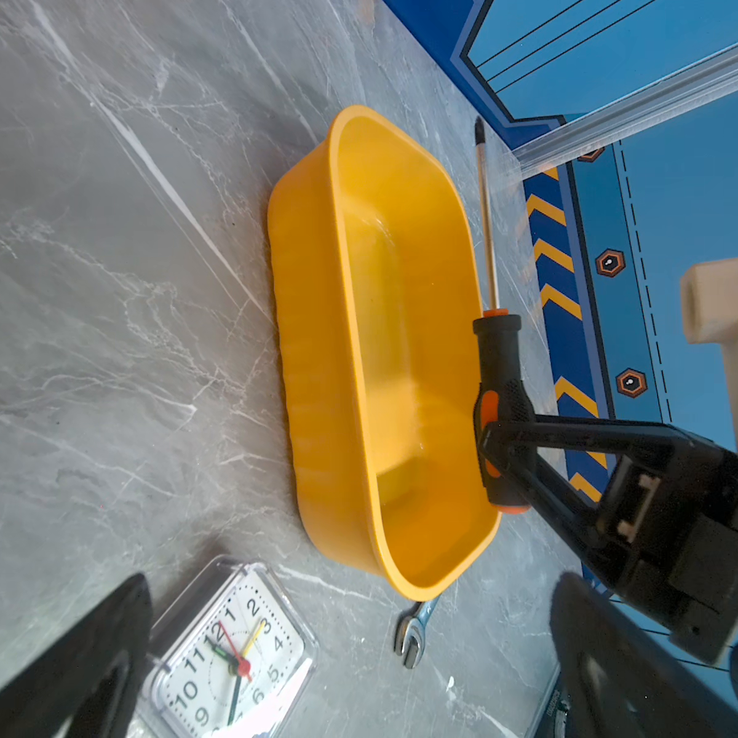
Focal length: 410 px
Measured from the fingertips, the screwdriver at <502, 401> is 6 in away.
